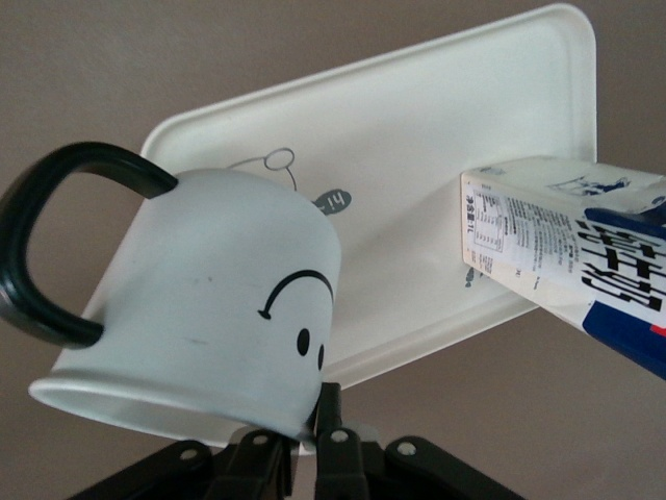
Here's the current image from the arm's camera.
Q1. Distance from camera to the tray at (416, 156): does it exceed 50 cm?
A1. Nope

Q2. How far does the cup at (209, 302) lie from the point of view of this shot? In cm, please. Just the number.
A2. 11.0

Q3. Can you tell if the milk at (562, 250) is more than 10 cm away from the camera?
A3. Yep

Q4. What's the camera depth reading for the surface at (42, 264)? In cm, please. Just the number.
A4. 23.7

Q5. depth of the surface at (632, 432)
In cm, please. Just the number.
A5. 45.3

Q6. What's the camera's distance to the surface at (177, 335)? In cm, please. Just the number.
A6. 10.2

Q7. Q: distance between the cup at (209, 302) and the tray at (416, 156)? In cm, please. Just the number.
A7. 20.4

